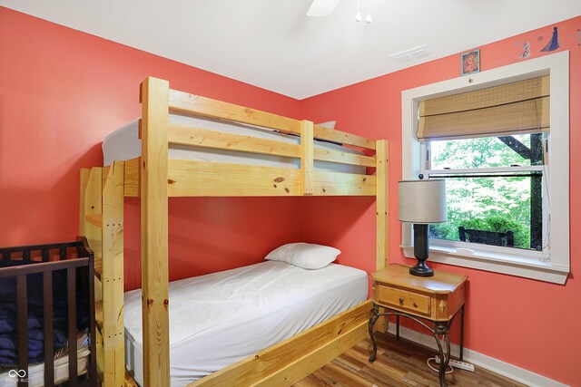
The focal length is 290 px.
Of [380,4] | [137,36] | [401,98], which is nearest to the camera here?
[380,4]

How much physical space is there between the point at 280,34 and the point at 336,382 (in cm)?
236

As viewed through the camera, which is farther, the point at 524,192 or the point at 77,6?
the point at 524,192

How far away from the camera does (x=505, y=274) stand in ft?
6.60

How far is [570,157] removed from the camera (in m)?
1.77

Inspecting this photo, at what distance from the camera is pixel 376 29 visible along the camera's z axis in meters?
1.89

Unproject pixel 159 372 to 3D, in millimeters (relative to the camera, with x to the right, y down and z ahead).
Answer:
(-577, 787, 1265)

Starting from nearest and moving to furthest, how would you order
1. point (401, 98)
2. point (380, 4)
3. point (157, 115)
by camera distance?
point (157, 115)
point (380, 4)
point (401, 98)

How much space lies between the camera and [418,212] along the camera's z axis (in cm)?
201

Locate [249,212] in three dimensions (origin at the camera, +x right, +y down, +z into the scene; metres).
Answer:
(-0.42, 0.19, 2.89)

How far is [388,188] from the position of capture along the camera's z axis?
2.60 meters

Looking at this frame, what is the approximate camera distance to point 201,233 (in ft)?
8.23

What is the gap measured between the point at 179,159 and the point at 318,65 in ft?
5.47

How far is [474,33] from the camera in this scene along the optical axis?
1.93 meters

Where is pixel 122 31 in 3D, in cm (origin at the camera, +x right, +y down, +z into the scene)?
(-113, -109, 194)

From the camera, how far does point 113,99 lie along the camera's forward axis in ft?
6.76

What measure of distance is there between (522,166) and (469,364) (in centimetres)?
147

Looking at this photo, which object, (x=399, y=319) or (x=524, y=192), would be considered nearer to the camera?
(x=524, y=192)

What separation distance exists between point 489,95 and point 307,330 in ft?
7.06

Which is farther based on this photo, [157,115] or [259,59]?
[259,59]

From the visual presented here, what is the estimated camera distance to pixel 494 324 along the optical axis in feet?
6.77

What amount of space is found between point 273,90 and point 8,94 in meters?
2.08

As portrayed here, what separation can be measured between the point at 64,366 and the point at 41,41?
1.88m
